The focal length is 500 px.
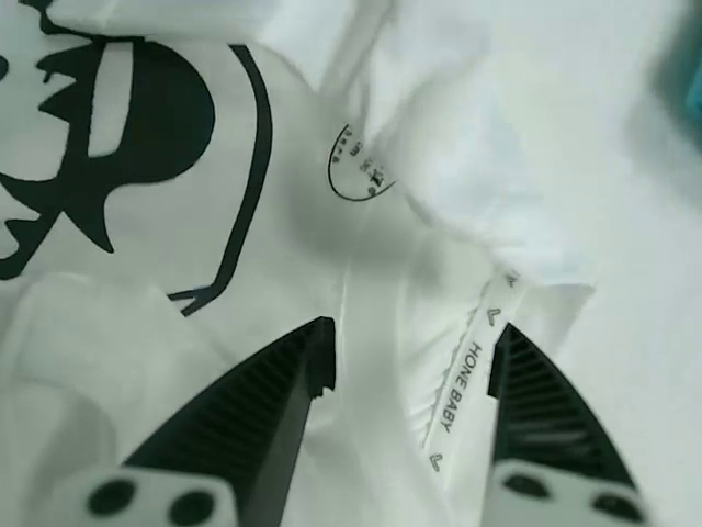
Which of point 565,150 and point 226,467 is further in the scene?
point 565,150

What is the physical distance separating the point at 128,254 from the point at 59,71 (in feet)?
0.18

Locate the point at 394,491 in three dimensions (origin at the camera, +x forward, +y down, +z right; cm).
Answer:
(16.1, 7.6, 1.6)

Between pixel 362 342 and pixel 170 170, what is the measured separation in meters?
0.08

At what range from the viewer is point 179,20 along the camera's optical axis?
14.2 cm

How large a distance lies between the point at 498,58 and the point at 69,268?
142mm

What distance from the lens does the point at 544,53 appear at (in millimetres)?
146

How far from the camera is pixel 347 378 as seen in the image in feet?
0.51

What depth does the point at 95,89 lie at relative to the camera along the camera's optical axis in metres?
0.14

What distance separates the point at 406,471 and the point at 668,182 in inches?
4.76

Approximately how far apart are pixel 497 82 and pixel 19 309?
159mm

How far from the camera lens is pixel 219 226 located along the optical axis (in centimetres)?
15.0

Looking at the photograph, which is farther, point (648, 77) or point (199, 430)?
point (648, 77)

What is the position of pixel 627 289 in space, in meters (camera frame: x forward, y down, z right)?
(0.155, 0.010, 0.088)

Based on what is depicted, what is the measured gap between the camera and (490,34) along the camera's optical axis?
0.476ft

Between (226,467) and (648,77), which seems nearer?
(226,467)

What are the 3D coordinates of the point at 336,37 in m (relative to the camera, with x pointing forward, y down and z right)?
(0.144, -0.063, -0.003)

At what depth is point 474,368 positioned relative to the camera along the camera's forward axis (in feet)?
0.51

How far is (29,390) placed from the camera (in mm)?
156

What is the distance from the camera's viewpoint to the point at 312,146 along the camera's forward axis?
5.82 inches

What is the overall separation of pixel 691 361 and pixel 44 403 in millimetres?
205
